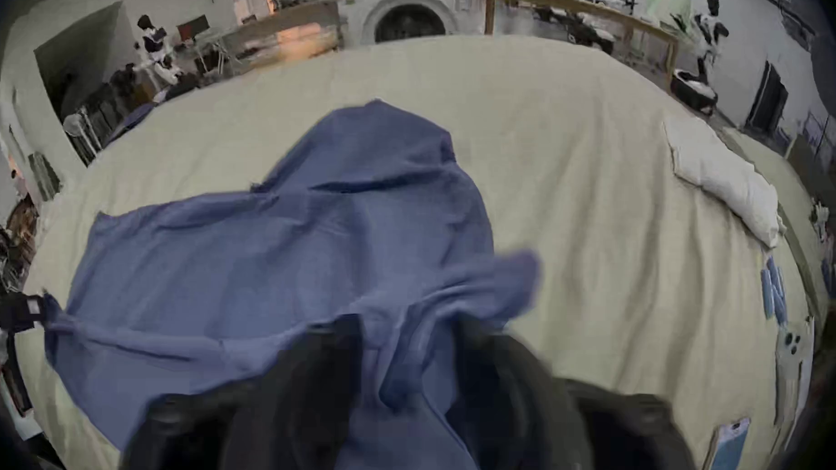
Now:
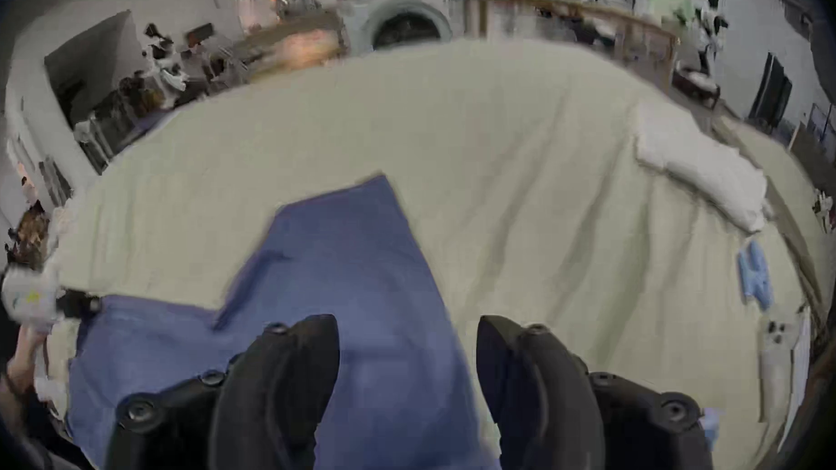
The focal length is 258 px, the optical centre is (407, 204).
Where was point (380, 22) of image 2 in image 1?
[383, 14]
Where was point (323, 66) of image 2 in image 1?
[323, 58]
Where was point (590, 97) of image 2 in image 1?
[618, 100]
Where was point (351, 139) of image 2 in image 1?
hidden
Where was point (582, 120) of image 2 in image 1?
[618, 125]
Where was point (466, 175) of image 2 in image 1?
[518, 184]
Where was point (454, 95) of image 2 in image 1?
[482, 91]
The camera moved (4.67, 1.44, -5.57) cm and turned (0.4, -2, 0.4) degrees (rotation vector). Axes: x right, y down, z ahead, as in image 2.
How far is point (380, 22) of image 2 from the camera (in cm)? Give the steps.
Same point in image 1: (383, 14)
Lens distortion: too large to triangulate
Depth by eye ≈ 107.5 cm
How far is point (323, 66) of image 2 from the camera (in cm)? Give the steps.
Same point in image 1: (323, 58)
Lens distortion: too large to triangulate
Depth by eye ≈ 69.9 cm
